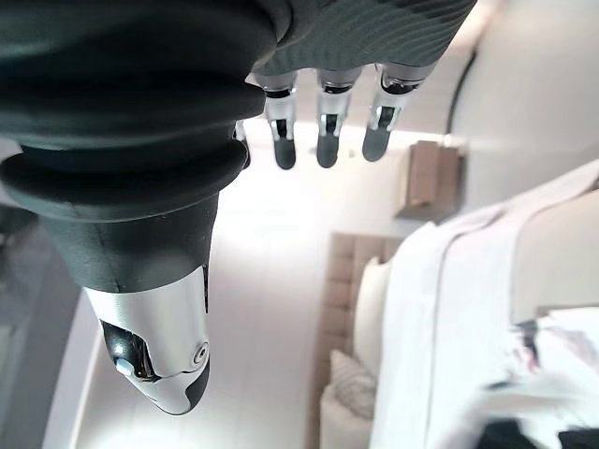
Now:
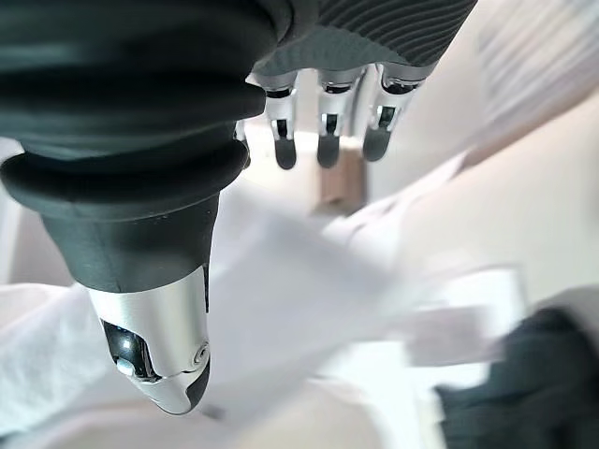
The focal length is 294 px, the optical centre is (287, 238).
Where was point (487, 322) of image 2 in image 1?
out of view
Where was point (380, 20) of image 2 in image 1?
on the gripper
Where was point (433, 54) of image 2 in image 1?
on the gripper
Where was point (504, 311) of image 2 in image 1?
out of view
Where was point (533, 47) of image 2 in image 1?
out of view
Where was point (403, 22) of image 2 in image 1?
on the gripper
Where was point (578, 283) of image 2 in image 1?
out of view
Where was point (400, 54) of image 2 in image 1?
on the gripper
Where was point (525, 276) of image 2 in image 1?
out of view
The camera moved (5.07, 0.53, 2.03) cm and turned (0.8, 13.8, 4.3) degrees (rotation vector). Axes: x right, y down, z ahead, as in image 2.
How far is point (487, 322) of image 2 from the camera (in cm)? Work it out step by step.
Same point in image 1: out of view, so can't triangulate
Depth by eye ≈ 42.0 cm
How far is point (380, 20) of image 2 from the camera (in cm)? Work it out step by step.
Same point in image 1: it moves with the camera, so can't triangulate
Depth by eye ≈ 7.9 cm
